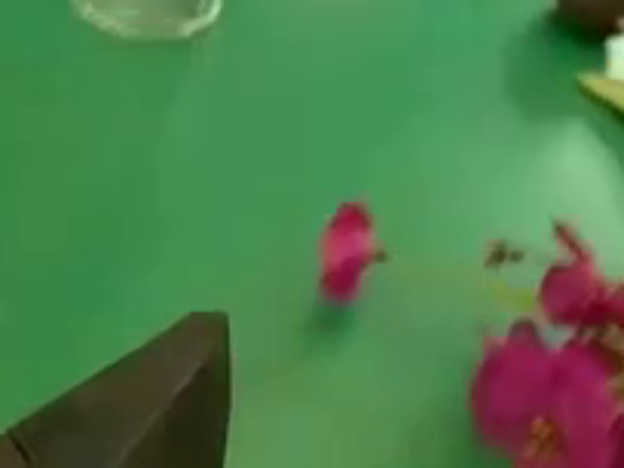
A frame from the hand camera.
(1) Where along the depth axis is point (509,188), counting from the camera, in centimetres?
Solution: 35.3 cm.
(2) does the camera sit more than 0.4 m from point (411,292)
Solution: Nope.
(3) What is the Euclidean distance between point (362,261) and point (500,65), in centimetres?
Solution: 14.6 cm.
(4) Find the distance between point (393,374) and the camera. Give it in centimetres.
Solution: 29.4 cm.
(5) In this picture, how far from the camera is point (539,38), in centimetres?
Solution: 41.9 cm.
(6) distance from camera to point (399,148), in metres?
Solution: 0.357 m.
